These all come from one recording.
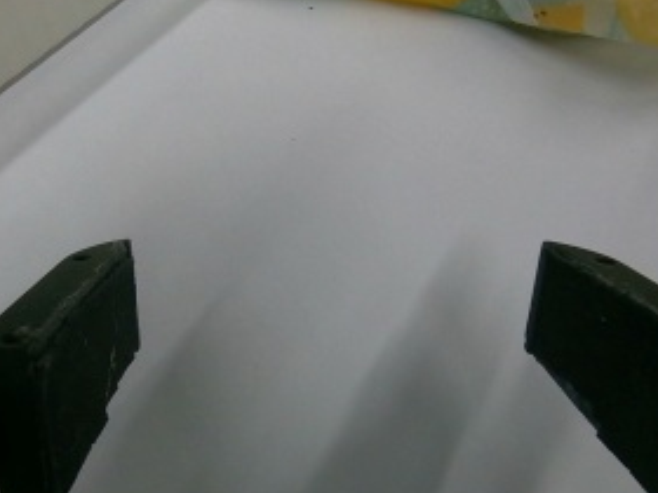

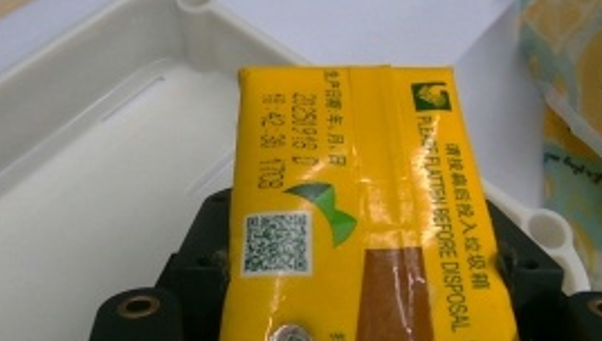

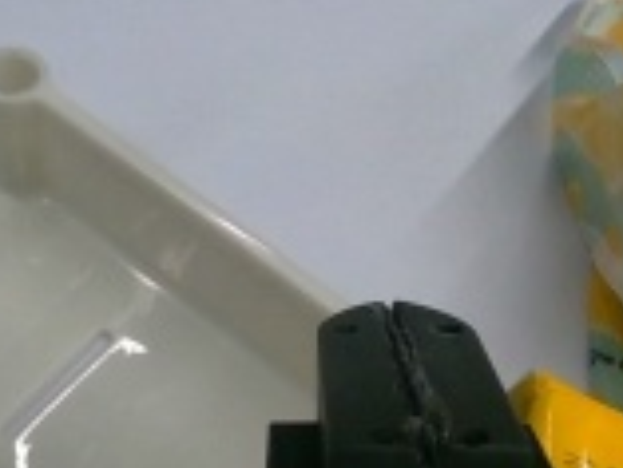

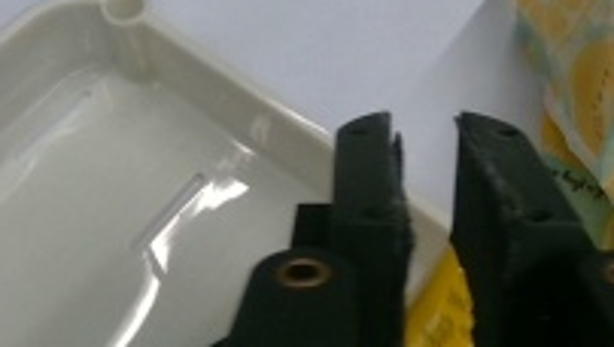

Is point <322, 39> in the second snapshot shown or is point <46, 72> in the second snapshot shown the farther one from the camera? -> point <322, 39> in the second snapshot shown
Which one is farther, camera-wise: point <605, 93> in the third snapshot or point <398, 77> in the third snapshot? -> point <398, 77> in the third snapshot
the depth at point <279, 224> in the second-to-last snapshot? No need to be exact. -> 0.24m
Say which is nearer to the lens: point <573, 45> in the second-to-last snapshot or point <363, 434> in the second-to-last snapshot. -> point <363, 434> in the second-to-last snapshot
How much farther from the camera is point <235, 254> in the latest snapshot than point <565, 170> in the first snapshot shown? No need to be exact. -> 0.08m
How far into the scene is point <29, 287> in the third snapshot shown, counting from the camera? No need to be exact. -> 0.21m
